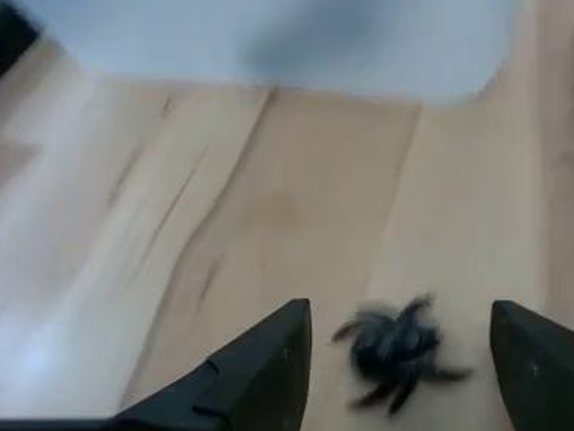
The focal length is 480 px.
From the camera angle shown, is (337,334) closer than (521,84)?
Yes

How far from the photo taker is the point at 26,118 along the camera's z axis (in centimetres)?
20.7

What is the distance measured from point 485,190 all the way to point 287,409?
8.3 centimetres

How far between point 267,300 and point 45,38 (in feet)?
0.594

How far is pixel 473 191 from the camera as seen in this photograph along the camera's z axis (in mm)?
130

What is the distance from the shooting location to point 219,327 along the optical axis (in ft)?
0.425

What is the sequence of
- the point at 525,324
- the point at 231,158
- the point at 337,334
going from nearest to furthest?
the point at 525,324 < the point at 337,334 < the point at 231,158

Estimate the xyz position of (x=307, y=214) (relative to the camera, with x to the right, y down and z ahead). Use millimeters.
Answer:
(7, 0, 142)

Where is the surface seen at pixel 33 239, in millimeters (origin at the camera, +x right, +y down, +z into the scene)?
(-80, 8, 168)

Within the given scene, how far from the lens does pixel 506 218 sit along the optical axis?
0.401 feet

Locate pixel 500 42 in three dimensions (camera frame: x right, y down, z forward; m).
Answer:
(0.062, -0.050, 0.134)

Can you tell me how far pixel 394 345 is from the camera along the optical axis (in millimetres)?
111

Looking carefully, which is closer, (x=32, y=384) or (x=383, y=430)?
(x=383, y=430)

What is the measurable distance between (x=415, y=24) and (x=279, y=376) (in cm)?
10.2

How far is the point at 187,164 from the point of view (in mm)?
167

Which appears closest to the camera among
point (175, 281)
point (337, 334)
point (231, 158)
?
point (337, 334)

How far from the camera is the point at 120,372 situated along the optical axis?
0.429ft

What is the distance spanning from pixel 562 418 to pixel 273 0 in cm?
12.7

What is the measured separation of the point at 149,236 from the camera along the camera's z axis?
0.154 metres

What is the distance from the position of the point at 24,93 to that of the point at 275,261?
0.480 feet

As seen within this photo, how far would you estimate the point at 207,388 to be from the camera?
0.067 m

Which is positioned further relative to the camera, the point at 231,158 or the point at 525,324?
the point at 231,158

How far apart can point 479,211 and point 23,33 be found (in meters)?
0.214
